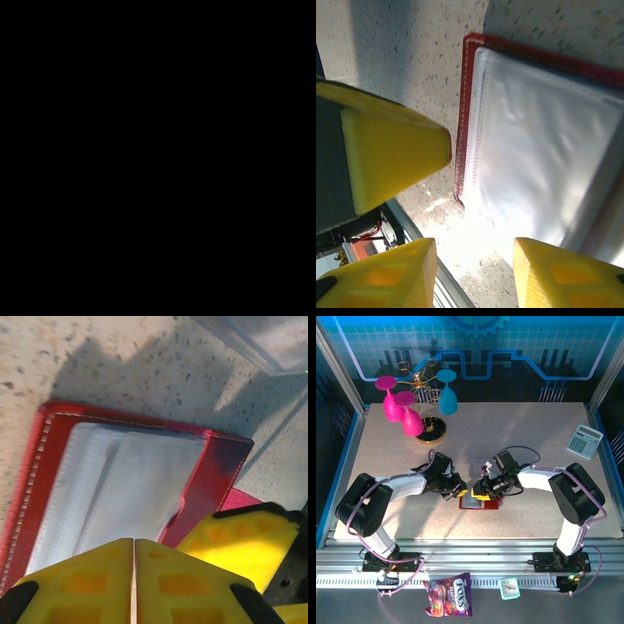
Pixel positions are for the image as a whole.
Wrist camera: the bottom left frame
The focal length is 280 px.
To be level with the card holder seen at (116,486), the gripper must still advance 2.1 cm.
